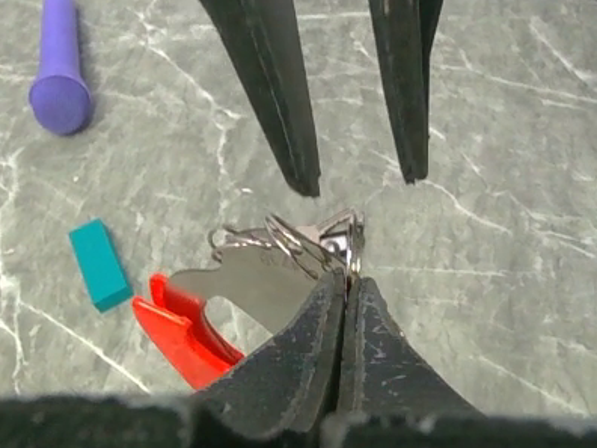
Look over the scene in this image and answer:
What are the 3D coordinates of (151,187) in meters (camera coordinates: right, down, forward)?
(-0.115, -0.029, 0.534)

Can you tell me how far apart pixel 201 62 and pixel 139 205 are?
0.174m

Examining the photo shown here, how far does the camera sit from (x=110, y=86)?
2.080 feet

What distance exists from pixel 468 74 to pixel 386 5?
0.447m

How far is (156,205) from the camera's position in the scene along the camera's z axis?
52.0 centimetres

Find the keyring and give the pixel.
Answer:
(291,242)

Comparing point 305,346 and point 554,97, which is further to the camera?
point 554,97

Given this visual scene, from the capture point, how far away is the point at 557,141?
18.33 inches

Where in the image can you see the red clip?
(180, 332)

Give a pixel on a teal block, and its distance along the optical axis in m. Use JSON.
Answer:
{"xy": [100, 264], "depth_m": 0.479}

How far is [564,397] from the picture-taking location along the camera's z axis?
351mm

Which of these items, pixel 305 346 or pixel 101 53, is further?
pixel 101 53

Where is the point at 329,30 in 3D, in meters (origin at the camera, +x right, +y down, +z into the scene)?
(0.031, -0.183, 0.615)

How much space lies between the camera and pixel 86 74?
25.74 inches

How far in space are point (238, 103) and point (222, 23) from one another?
0.462 metres

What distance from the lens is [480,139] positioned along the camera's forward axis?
48.5 centimetres

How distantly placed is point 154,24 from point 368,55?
24.2 cm

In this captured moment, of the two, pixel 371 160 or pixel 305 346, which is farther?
pixel 371 160

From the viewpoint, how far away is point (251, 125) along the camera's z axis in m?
0.554

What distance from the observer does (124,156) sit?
0.567m

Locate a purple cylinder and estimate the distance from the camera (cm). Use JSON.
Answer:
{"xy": [62, 79], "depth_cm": 57.8}
